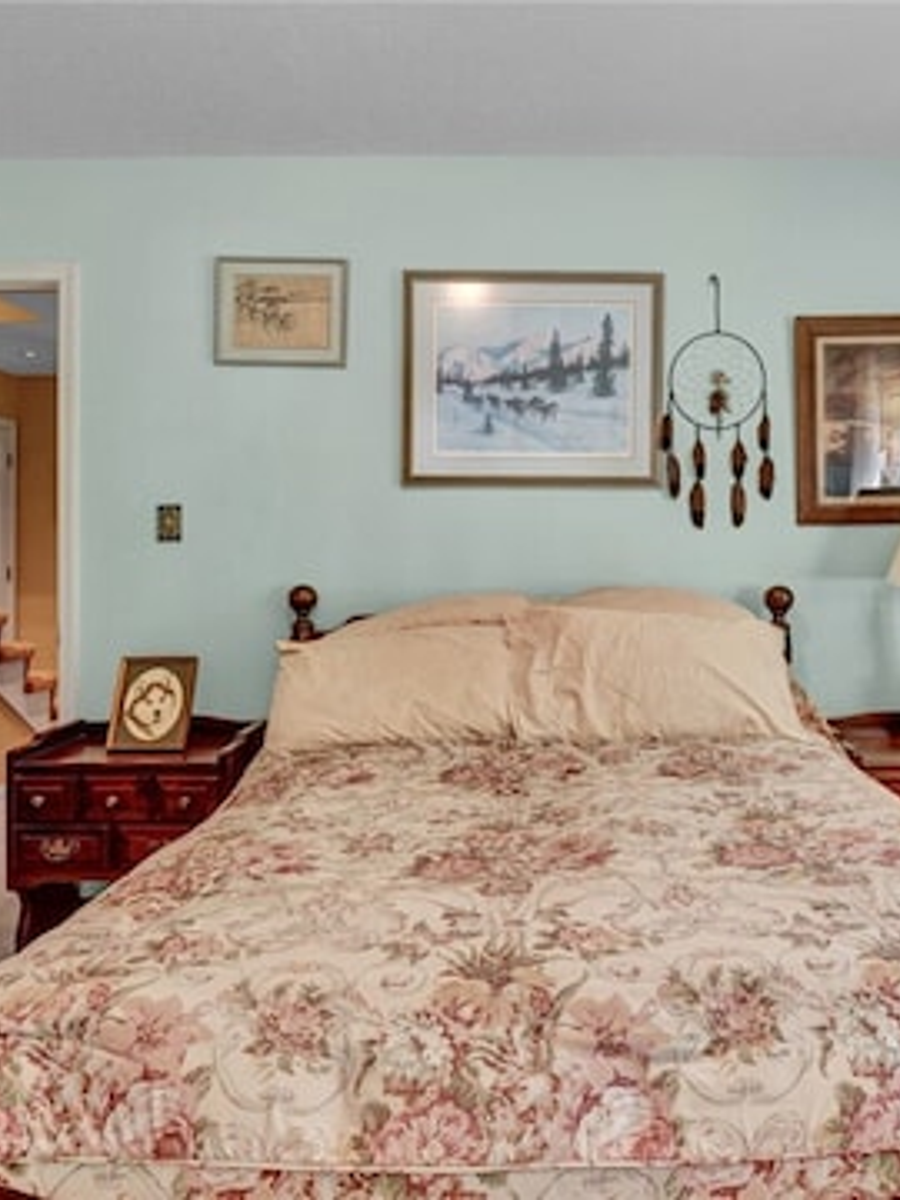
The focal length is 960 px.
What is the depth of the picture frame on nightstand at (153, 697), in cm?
284.8
